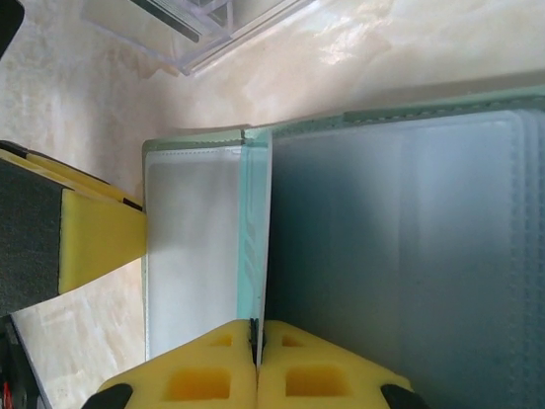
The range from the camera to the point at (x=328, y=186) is 9cm.
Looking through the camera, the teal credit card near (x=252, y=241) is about 11cm away.
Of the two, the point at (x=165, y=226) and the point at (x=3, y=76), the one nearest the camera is the point at (x=165, y=226).
